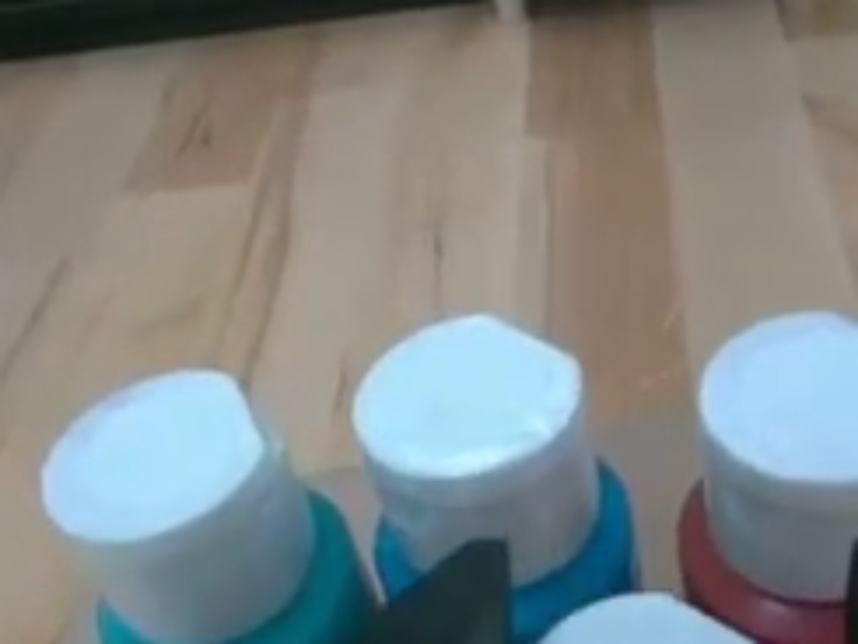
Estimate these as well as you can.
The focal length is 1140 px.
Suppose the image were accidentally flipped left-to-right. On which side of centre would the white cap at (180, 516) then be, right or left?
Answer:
right
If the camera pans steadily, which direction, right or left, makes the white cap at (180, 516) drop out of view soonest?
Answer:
right
